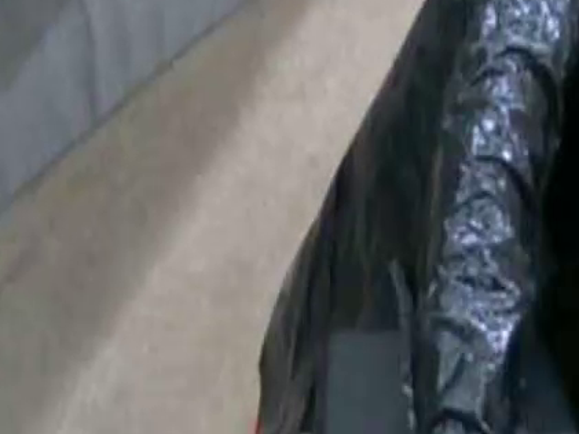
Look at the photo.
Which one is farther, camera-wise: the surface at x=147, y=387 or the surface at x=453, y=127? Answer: surface at x=147, y=387
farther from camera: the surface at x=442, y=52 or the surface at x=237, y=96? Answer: surface at x=237, y=96
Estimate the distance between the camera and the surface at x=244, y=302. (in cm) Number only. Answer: 55.5
